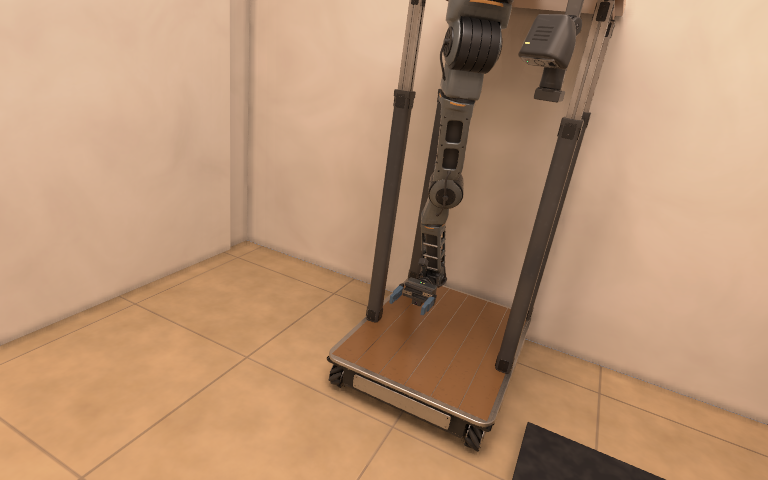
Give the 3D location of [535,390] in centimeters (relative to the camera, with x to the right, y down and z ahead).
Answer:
(57.0, 56.6, 168.6)

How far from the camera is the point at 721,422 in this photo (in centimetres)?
165.4

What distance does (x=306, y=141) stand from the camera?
221.6 cm

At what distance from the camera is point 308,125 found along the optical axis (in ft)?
7.164

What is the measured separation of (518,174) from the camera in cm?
181.1

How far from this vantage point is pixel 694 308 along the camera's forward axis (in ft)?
5.479

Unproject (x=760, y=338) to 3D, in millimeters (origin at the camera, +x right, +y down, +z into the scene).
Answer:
(1347, 352, 1604)

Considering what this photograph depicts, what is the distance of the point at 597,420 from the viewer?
1579 millimetres

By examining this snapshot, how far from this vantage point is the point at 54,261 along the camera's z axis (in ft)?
5.334

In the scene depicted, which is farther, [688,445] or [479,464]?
[688,445]

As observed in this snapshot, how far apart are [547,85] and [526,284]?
67.9cm

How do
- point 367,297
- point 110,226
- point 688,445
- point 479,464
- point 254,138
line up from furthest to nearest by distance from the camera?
1. point 254,138
2. point 367,297
3. point 110,226
4. point 688,445
5. point 479,464

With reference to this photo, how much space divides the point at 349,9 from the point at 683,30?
4.106 ft

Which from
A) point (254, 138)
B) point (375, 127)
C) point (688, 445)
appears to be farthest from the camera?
point (254, 138)

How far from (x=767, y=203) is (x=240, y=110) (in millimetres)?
2208

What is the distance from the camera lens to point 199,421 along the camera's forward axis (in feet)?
4.439

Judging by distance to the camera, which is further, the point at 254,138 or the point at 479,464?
the point at 254,138

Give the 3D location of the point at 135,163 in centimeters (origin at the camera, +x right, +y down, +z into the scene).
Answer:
(-100.1, -30.8, 180.6)

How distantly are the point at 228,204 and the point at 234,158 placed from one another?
0.790 feet

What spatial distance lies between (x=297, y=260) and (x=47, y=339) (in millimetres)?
1138

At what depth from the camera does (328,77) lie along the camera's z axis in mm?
2061

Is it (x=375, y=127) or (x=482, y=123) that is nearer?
(x=482, y=123)

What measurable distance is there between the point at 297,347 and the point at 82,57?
1263mm
